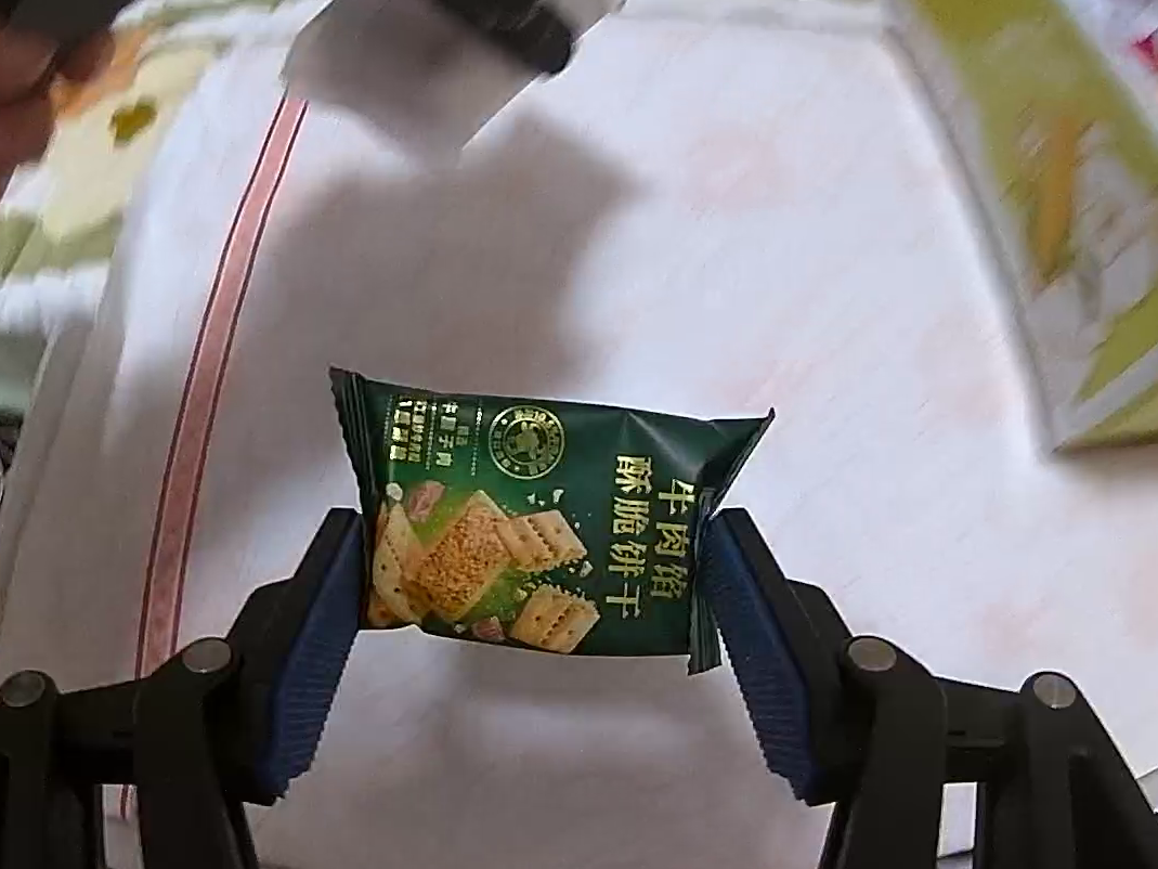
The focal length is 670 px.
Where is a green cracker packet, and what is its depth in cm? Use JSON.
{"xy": [541, 526], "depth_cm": 11.6}
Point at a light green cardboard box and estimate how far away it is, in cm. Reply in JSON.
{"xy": [1064, 159], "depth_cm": 17.4}
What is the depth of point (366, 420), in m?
0.120
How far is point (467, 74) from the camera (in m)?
0.174
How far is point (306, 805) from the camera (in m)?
0.164
